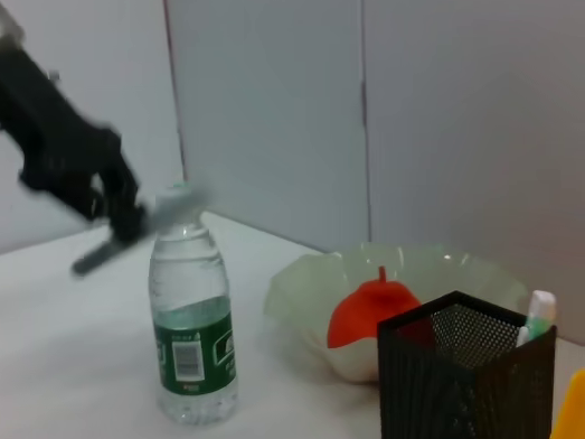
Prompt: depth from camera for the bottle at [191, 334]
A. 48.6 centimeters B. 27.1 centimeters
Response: A

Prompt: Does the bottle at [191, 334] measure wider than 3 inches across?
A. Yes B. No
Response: B

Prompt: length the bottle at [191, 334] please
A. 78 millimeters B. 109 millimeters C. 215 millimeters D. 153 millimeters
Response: D

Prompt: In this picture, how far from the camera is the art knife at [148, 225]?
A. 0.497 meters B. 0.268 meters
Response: A

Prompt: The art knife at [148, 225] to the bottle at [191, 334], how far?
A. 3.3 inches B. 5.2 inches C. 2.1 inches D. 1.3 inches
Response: A

